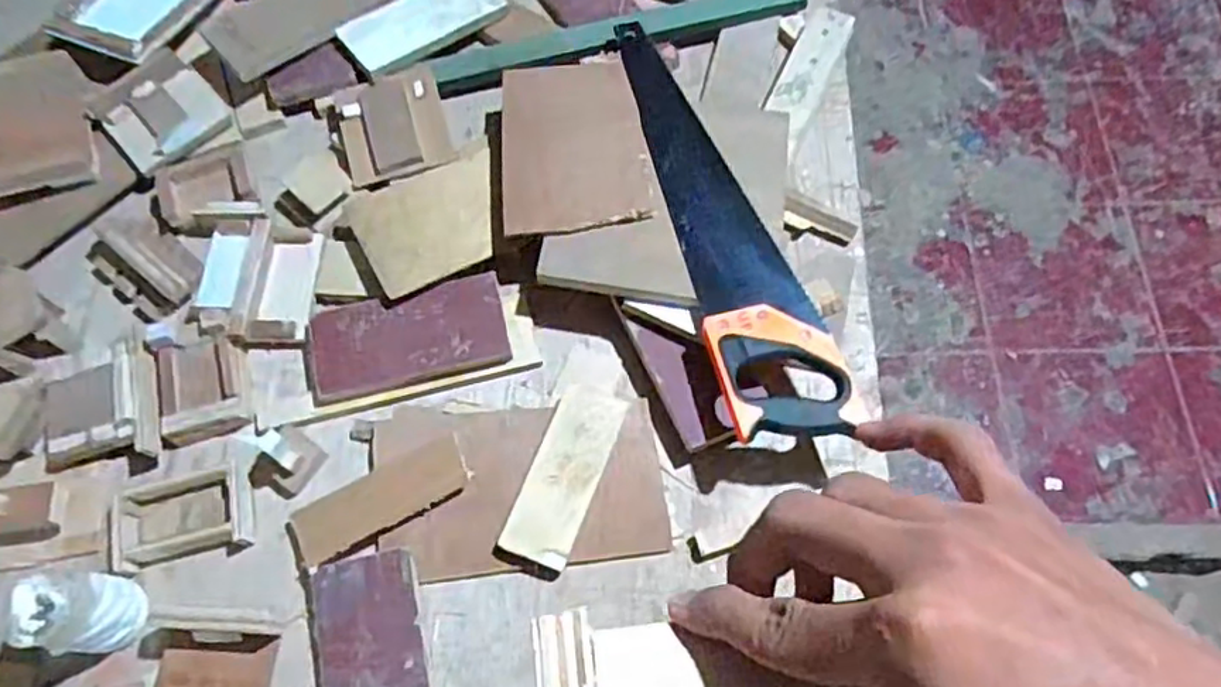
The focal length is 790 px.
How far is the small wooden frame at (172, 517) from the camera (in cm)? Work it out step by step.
Edge pixels: (109, 532), (253, 501)
True size ≈ 13.8 cm
Size in pixels = √((253 - 109)² + (532 - 501)²) = 147 px
Depth = focal length × true size / size in pixels = 790 × 13.8 / 147 = 74.2 cm
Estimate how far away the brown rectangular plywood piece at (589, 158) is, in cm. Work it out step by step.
Edge pixels: (577, 63), (577, 231)
True size ≈ 17.7 cm
Size in pixels = 231 - 63 = 168 px
Depth = focal length × true size / size in pixels = 790 × 17.7 / 168 = 83.2 cm
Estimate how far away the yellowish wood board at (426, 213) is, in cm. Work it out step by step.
Edge pixels: (343, 225), (490, 170)
True size ≈ 16.9 cm
Size in pixels = √((490 - 343)² + (225 - 170)²) = 157 px
Depth = focal length × true size / size in pixels = 790 × 16.9 / 157 = 85.0 cm
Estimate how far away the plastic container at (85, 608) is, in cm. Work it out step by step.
Edge pixels: (8, 613), (149, 613)
True size ≈ 12.0 cm
Size in pixels = 149 - 8 = 141 px
Depth = focal length × true size / size in pixels = 790 × 12.0 / 141 = 67.2 cm
